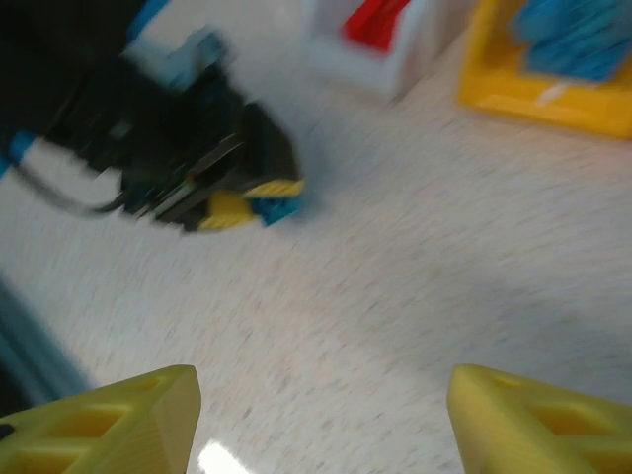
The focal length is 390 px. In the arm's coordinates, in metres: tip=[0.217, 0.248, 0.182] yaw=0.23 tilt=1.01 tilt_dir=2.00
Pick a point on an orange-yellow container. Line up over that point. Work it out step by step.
Orange-yellow container: at (497, 86)
Spot straight below the gripper: (407, 430)
Offset right in the picture ≈ 0.097 m
Offset up in the picture ≈ 0.221 m
Picture right, in the arm's axes = (cos(yaw), sin(yaw)) = (cos(0.23), sin(0.23)) = (0.974, 0.228)
Picture up, in the arm's axes = (-sin(yaw), cos(yaw)) = (-0.228, 0.974)
Move = offset right * picture right + offset up * picture up = 0.097 * (0.974, 0.228) + 0.221 * (-0.228, 0.974) = (0.044, 0.237) m
Target = tip + move = (0.217, 0.248) + (0.044, 0.237) = (0.261, 0.485) m
Distance to move = sqrt(0.044^2 + 0.237^2) = 0.241 m
Lined up to begin with (within 0.02 m)? 0.241 >= 0.02, so no
